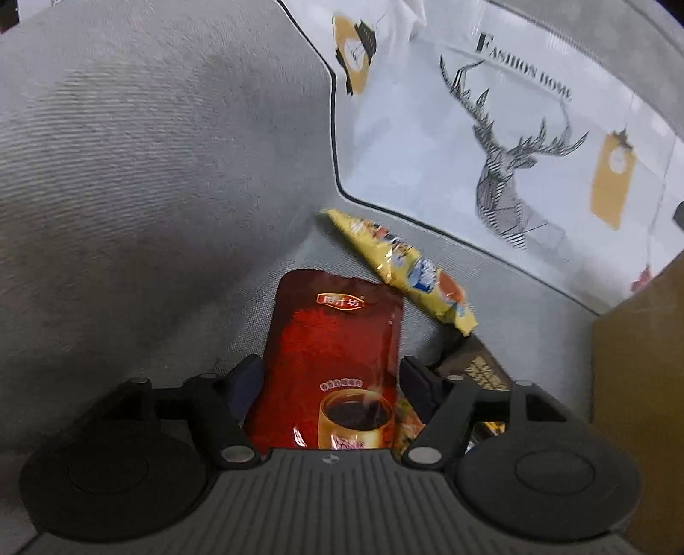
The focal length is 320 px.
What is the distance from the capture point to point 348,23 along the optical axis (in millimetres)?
155

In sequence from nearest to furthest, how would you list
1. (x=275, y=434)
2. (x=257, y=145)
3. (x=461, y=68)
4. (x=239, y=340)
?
1. (x=257, y=145)
2. (x=275, y=434)
3. (x=239, y=340)
4. (x=461, y=68)

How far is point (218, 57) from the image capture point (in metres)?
0.081

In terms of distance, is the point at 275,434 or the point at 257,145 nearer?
the point at 257,145

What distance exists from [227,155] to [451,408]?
0.110 meters

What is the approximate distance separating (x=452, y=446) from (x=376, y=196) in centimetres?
21.5

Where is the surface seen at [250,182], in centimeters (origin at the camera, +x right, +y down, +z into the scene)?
(-3.5, -4.3, 12.5)

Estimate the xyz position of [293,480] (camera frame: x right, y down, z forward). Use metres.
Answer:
(-0.008, 0.038, 0.053)

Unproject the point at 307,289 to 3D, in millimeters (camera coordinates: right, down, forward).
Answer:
(-15, 2, 184)

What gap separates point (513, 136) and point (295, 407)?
334mm

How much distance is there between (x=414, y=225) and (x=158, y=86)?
0.206 metres

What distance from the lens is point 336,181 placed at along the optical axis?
0.228m

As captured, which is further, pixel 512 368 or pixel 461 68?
pixel 461 68

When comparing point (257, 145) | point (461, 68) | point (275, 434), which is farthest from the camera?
point (461, 68)

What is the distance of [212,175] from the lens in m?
0.099

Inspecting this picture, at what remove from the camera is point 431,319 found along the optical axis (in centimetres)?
20.1

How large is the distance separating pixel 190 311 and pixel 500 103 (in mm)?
351

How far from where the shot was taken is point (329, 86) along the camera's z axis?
146mm

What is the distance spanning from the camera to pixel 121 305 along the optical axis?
0.262ft

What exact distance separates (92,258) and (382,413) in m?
0.146

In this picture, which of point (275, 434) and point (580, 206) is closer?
point (275, 434)

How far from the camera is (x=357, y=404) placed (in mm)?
155

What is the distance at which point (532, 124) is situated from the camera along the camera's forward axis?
26.7cm
